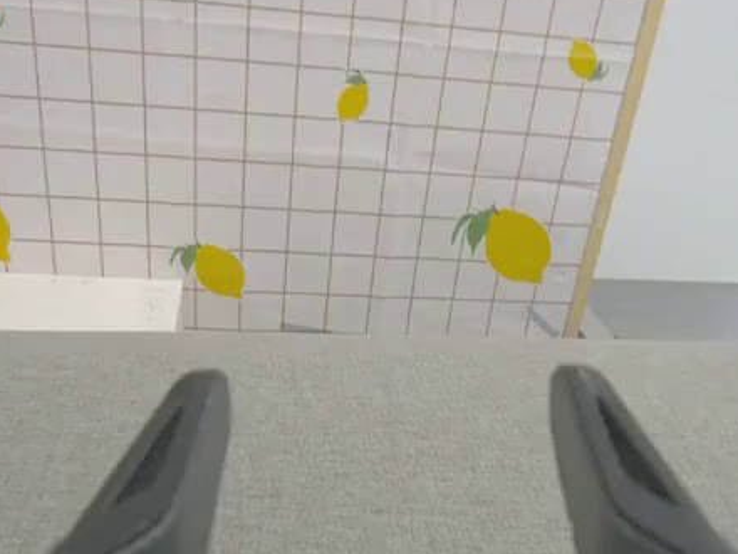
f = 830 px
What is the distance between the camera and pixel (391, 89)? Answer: 845 millimetres.
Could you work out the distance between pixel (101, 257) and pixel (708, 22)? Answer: 778 millimetres.
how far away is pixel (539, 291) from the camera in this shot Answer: 973 millimetres.
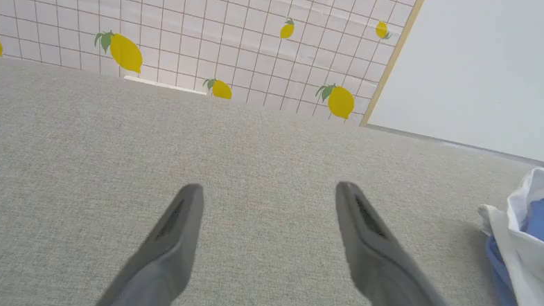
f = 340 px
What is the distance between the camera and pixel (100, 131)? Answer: 295 millimetres.
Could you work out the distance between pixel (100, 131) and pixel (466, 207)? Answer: 356 millimetres.
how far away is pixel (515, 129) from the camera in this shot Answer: 1273 millimetres.
